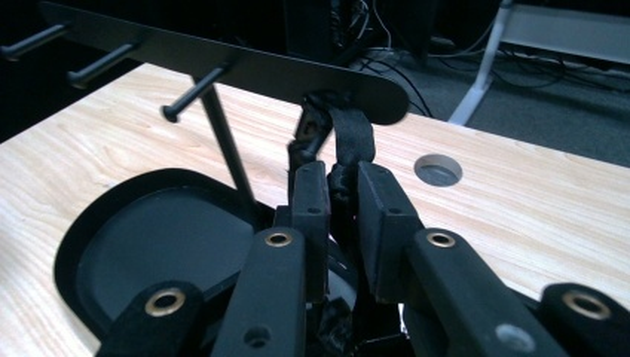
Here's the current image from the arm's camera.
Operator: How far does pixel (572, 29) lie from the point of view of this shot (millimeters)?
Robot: 1186 mm
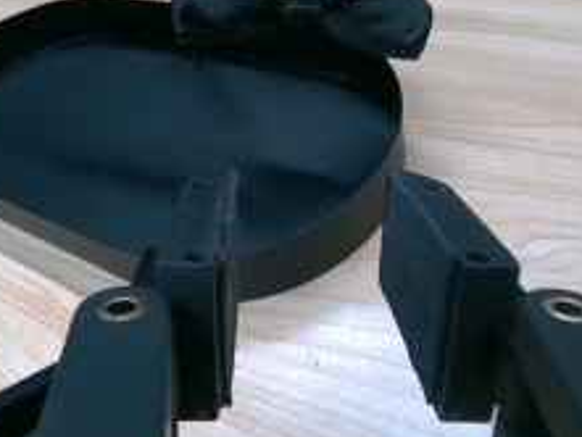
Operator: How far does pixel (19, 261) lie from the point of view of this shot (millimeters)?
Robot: 261 mm
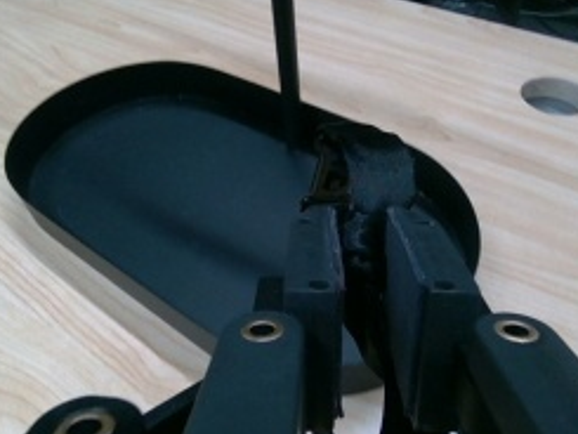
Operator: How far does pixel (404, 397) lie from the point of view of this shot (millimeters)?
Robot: 82 mm
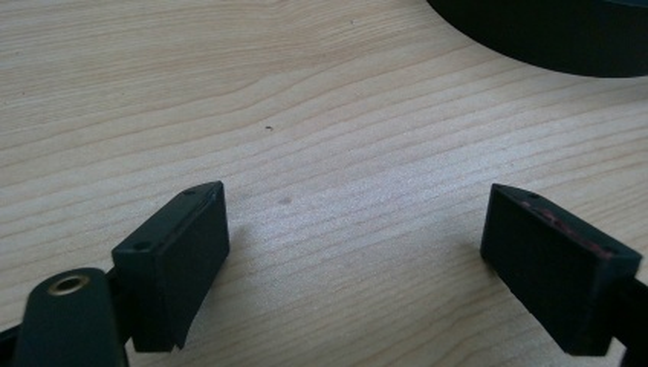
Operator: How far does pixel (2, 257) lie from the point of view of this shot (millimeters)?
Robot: 105 mm
